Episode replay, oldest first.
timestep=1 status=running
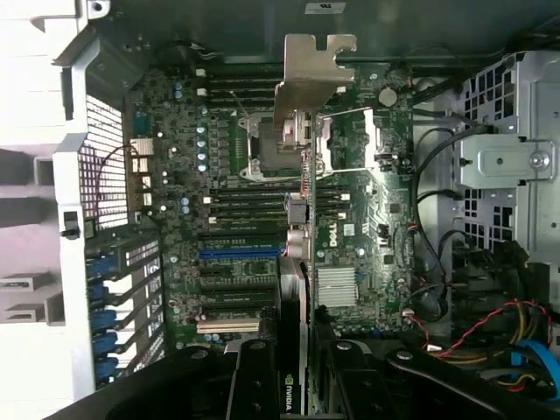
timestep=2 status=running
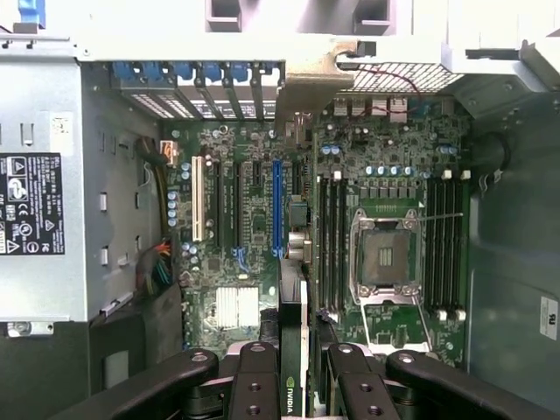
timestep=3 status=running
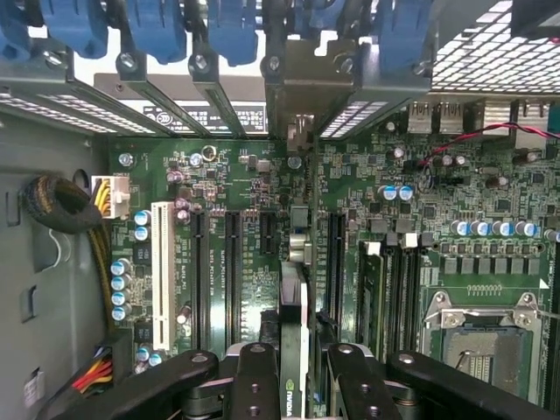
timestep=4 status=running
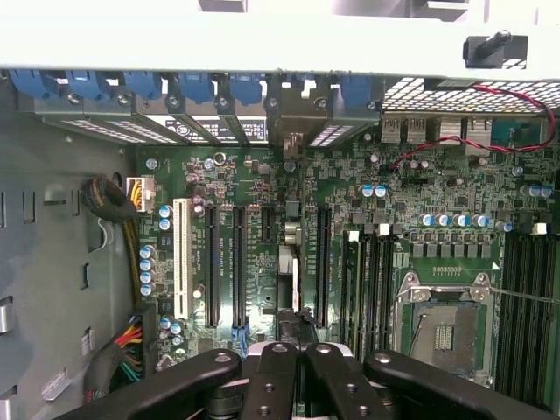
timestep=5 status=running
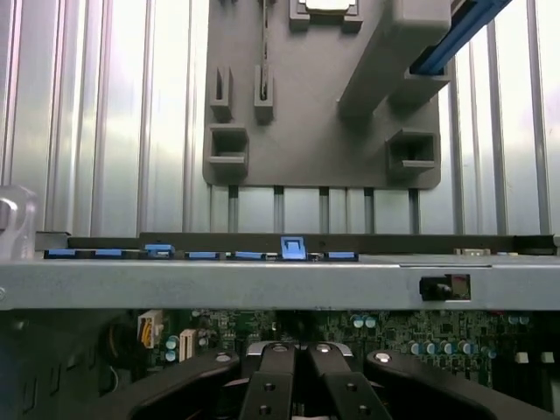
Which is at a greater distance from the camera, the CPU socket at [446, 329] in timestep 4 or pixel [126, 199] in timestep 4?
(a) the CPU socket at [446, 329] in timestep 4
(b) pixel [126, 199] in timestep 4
a
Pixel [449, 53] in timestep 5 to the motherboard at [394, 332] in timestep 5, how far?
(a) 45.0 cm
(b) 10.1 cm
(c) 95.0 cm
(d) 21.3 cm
d
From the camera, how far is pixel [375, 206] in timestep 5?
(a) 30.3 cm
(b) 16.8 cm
a
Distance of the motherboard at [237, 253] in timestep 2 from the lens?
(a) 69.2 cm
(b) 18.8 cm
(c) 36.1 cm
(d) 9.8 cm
c
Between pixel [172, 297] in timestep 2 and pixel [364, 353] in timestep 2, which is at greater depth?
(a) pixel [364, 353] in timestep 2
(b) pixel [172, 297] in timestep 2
b
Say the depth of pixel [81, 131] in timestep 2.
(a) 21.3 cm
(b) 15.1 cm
a
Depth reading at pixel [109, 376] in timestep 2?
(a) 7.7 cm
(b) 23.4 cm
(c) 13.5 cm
b
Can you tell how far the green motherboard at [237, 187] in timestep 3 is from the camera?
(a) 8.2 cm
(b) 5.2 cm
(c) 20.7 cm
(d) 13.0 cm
c
